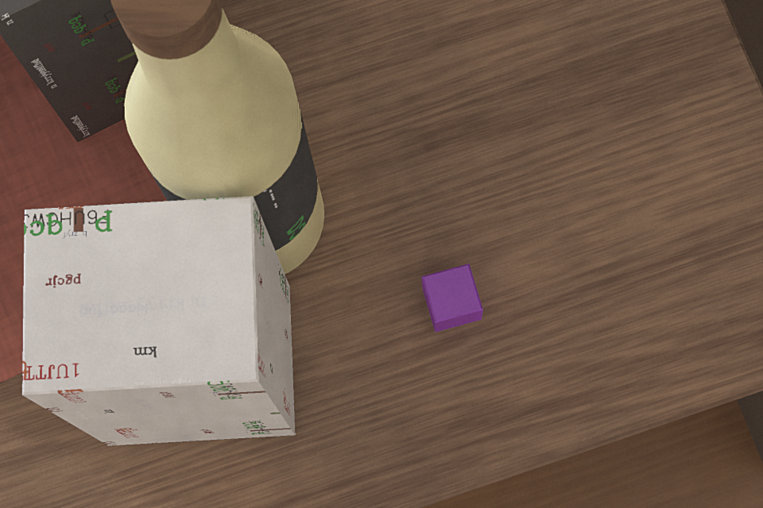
The z-distance from the camera to point [132, 56] is 59.8 centimetres.
The bottle at [220, 118] lies at roughly 46.8 centimetres from the camera.
From the lens, the box at [158, 321] is about 48.7 centimetres away.
Looking through the camera, the cube at [451, 298] is about 60.3 centimetres away.
